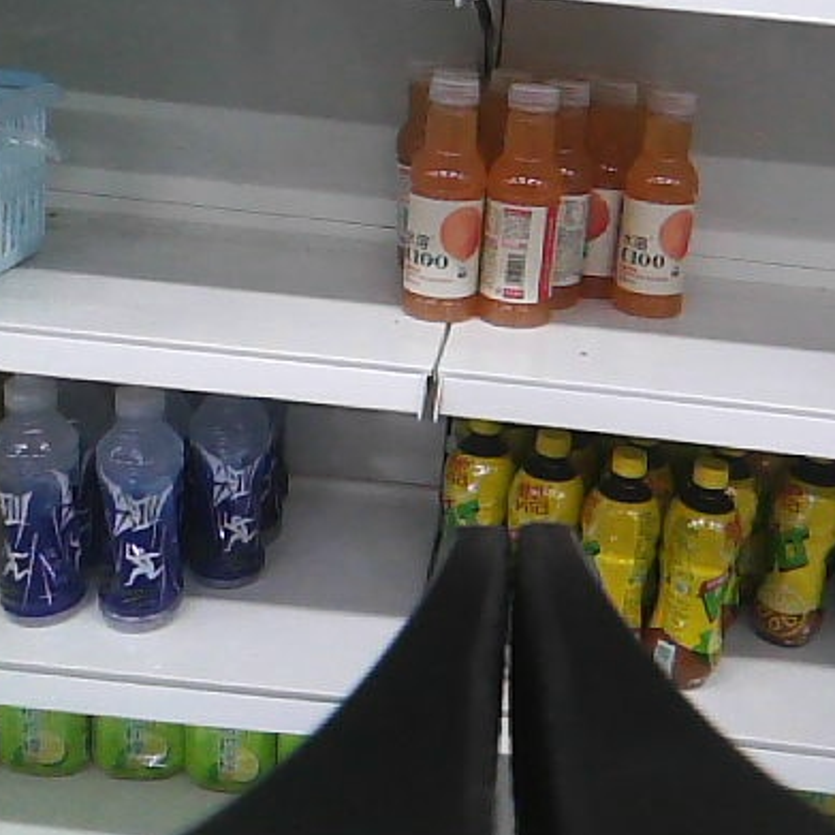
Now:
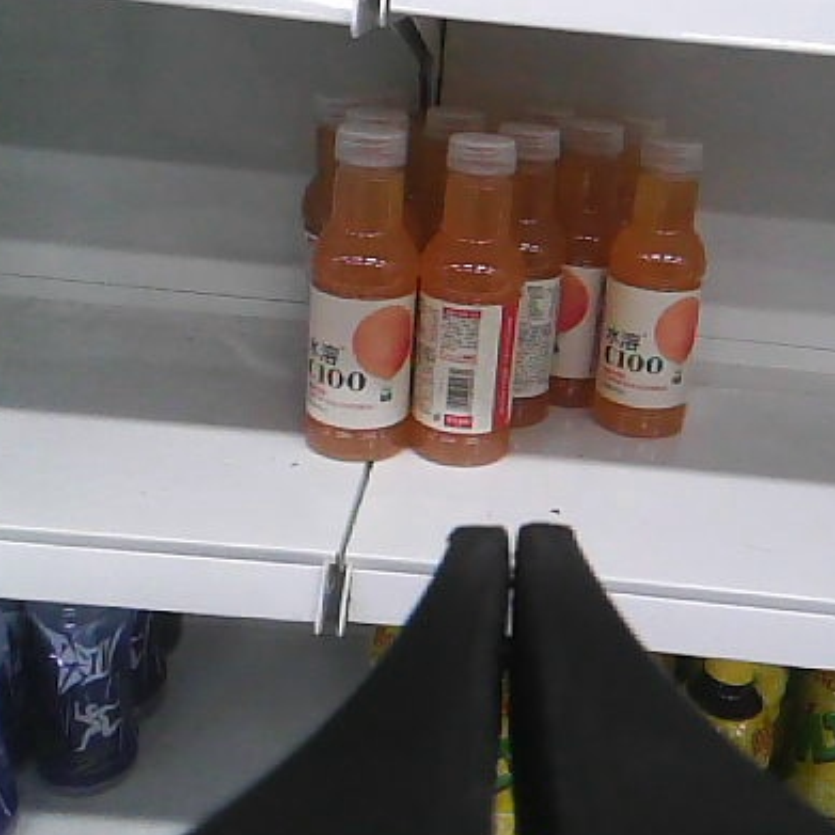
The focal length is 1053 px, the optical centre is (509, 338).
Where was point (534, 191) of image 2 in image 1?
[571, 129]
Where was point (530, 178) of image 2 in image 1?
[568, 119]
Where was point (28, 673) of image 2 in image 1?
[190, 492]
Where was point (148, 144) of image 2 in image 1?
[275, 101]
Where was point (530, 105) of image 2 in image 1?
[568, 72]
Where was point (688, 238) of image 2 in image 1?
[685, 165]
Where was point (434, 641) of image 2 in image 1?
on the gripper
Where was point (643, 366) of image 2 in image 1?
[650, 262]
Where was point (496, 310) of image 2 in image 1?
[542, 211]
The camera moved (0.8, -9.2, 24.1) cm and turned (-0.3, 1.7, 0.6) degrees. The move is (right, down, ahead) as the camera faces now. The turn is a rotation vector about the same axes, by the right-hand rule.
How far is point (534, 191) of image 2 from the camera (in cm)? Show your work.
In image 1: (571, 129)
Lens distortion: small
Without the rotation = (571, 129) rotated by (0.3, -1.7, -0.6) degrees = (538, 123)
Shift in y = 123 - 191 = -68 px
Pixels from centre = 123 - 338 = -215 px
Depth = (focal length · move down - pixels from centre · move ahead) / shift = (1053 · (-9.2) - (-215) · 24.1) / (-68) = (-9687.6 - (-5181.5)) / (-68) = -4506.1 / (-68) = 66.3 cm
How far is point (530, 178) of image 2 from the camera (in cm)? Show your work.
In image 1: (568, 119)
Lens distortion: small
Without the rotation = (568, 119) rotated by (0.3, -1.7, -0.6) degrees = (534, 113)
Shift in y = 113 - 178 = -65 px
Pixels from centre = 113 - 338 = -225 px
Depth = (focal length · move down - pixels from centre · move ahead) / shift = (1053 · (-9.2) - (-225) · 24.1) / (-65) = (-9687.6 - (-5422.5)) / (-65) = -4265.1 / (-65) = 65.6 cm
